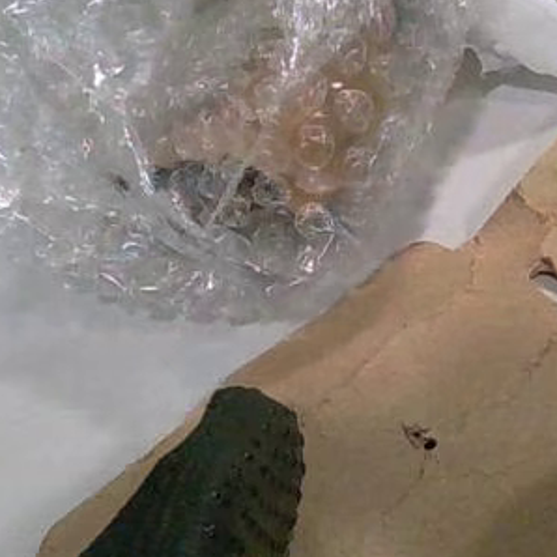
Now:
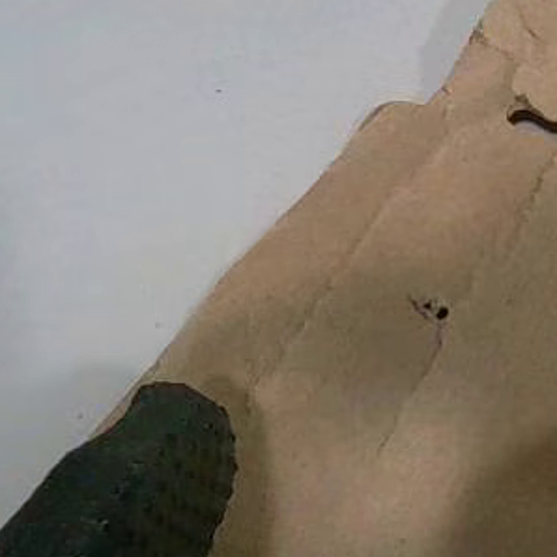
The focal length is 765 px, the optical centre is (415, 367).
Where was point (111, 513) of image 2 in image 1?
on the gripper
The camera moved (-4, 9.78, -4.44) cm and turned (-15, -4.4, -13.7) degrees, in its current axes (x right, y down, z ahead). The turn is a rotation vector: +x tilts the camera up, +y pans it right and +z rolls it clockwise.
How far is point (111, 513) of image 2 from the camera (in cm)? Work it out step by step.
In image 1: it moves with the camera, so can't triangulate
Depth by eye ~ 6.8 cm
